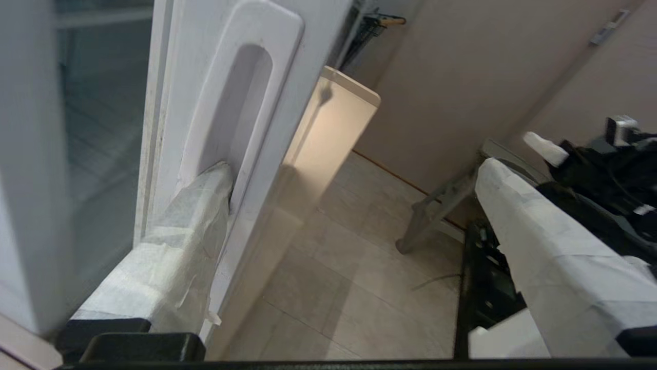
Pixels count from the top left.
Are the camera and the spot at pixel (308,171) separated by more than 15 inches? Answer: yes
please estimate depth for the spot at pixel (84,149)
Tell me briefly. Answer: Looks like 14.8 inches.
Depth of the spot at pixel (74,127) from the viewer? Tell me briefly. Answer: The camera is 15.8 inches from the spot at pixel (74,127).
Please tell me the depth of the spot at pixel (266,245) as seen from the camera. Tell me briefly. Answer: Approximately 17.0 inches.
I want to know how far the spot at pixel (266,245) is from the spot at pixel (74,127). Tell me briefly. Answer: Looks like 10.7 inches.
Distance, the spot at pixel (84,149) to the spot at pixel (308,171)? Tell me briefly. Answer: Close to 12.5 inches.
